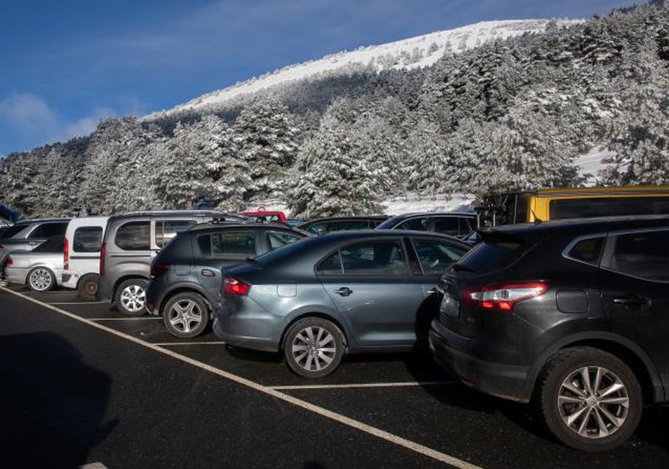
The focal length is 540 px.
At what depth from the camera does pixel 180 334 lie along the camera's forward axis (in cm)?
793

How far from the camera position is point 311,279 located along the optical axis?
586cm

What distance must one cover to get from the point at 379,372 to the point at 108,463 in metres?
3.01

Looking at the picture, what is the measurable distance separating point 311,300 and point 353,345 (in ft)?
2.26

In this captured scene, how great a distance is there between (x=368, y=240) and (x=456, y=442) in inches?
101

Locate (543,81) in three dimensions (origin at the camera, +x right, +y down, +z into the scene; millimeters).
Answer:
(30244, -22087, 78000)

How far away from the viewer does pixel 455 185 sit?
60.1 m

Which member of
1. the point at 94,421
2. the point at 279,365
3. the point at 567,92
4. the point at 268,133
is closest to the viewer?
the point at 94,421

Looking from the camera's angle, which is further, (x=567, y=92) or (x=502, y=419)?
(x=567, y=92)

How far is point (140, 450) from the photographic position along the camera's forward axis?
4.06 meters

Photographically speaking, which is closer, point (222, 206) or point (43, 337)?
point (43, 337)

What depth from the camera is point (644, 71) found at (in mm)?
38344

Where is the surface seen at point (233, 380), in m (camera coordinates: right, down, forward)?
(-1.09, 1.57, 5.79)

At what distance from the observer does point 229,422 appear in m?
4.60

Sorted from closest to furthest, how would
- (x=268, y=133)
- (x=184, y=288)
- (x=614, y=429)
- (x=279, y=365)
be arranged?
(x=614, y=429), (x=279, y=365), (x=184, y=288), (x=268, y=133)

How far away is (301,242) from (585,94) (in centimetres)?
7664

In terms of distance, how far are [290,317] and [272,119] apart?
170 ft

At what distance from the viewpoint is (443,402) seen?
16.5 feet

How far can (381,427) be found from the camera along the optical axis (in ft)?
14.5

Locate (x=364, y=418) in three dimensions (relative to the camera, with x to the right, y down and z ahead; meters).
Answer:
(0.26, 1.59, 4.65)

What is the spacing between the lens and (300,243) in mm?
6285

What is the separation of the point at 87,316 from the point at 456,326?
306 inches
